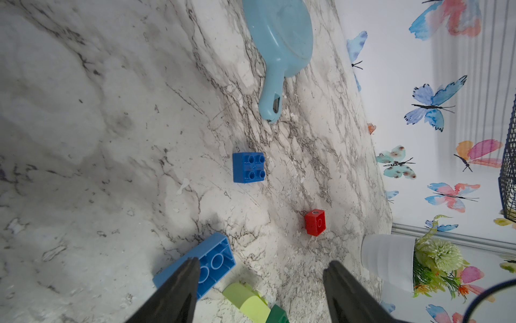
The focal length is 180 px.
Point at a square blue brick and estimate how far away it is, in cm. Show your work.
Location: (248, 167)
Endpoints: (233, 168), (264, 167)
Size in pixels = √((264 - 233)² + (168 - 167)²) = 31 px
Physical size ≈ 3.6 cm
Depth = focal length × physical size / size in pixels = 180 × 3.6 / 31 = 20.9 cm
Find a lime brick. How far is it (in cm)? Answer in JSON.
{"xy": [246, 299], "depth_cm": 18.0}
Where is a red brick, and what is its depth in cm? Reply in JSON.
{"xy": [314, 222], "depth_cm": 29.2}
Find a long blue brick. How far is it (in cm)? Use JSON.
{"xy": [212, 260], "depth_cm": 16.3}
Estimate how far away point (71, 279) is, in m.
0.118
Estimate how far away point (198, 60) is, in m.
0.179
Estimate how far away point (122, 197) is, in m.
0.136
